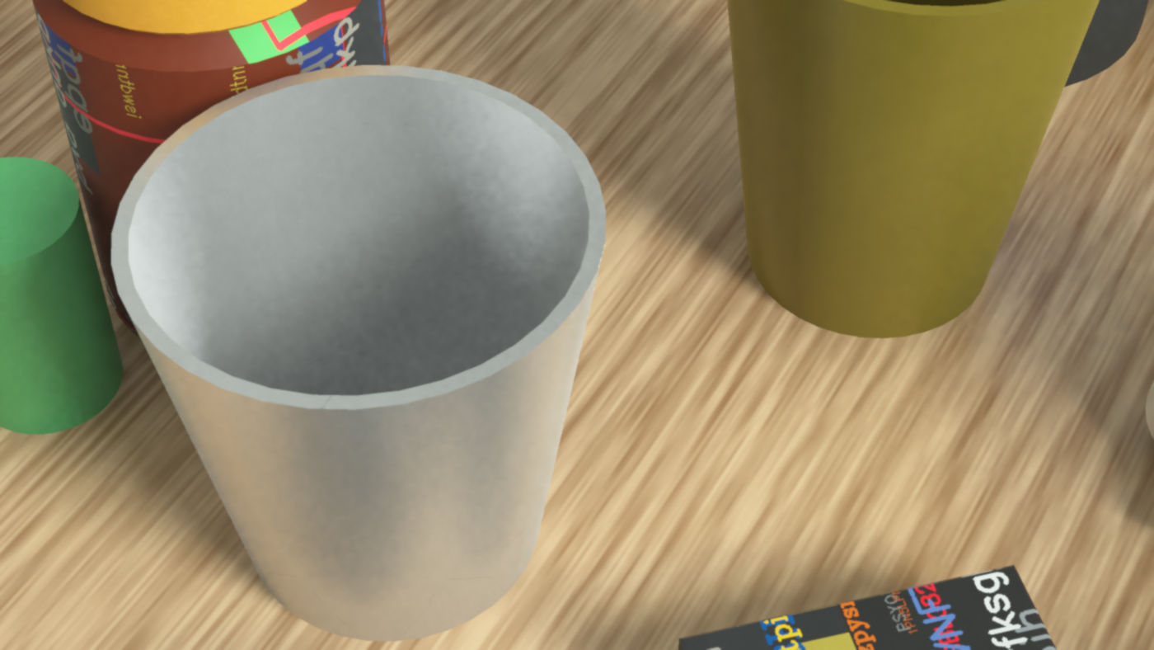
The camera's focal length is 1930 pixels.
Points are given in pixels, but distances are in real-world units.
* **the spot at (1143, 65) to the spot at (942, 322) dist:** 0.115 m
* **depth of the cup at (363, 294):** 0.404 m
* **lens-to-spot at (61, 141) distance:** 0.490 m
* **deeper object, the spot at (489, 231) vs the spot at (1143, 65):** the spot at (1143, 65)
